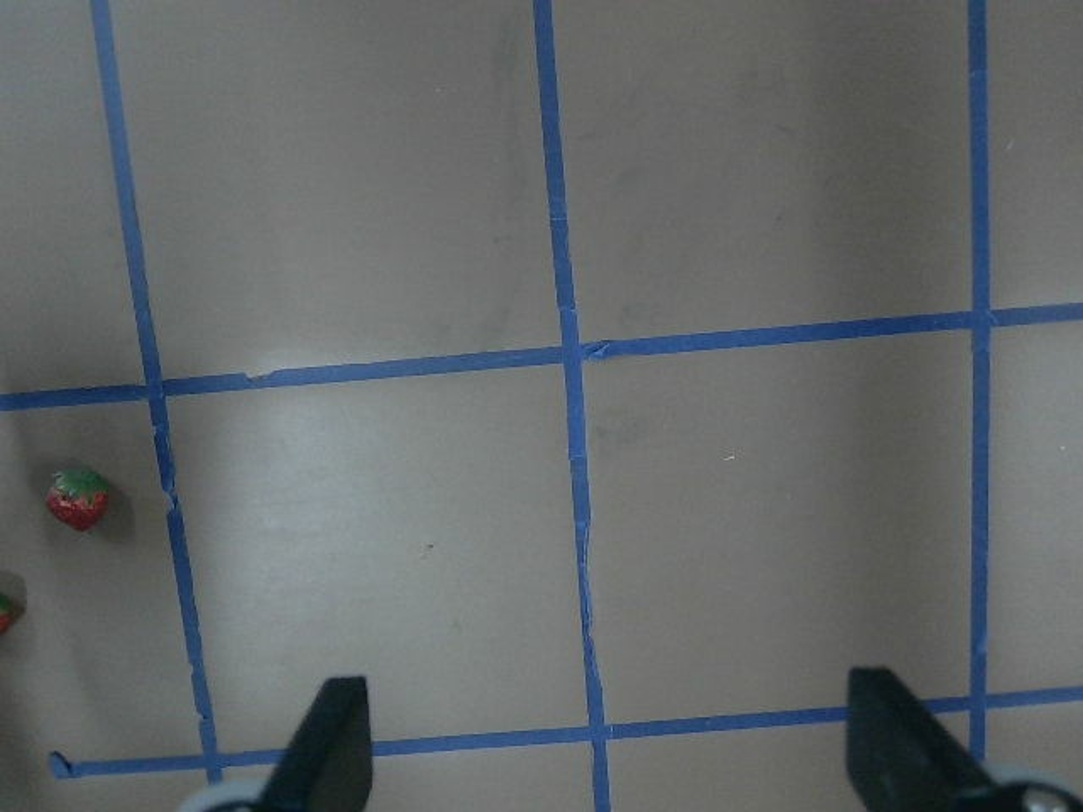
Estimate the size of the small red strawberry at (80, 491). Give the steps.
Real size ≈ 3.2 cm
Endpoints: (64, 523), (91, 470)
Size in the image = √((91 - 64)² + (523 - 470)²) = 59 px
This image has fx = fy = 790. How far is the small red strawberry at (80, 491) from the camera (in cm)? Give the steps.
Depth = focal length × real size / size in the image = 790 × 3.2 / 59 = 42.8 cm
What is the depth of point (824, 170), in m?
0.441
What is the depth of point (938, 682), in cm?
48.3
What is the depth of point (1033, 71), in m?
0.433
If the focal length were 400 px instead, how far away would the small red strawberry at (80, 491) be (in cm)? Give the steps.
Depth = focal length × real size / size in the image = 400 × 3.2 / 59 = 21.7 cm
